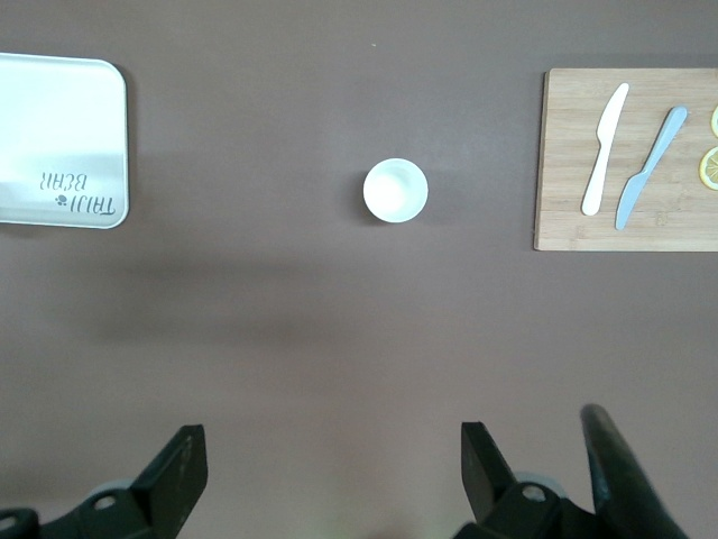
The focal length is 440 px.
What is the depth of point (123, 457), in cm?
66.3
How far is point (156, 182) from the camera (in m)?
0.598
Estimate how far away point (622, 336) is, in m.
0.629
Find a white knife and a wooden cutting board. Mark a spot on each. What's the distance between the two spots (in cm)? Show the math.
White knife: at (611, 112), depth ≈ 56.6 cm
Wooden cutting board: at (674, 218), depth ≈ 58.9 cm
Offset across the image ≈ 16.9 cm
Depth offset = 58.9 - 56.6 = 2.3 cm
Straight-line distance = √(offset across the image² + depth offset²) = √(16.9² + 2.3²) = 17.1 cm
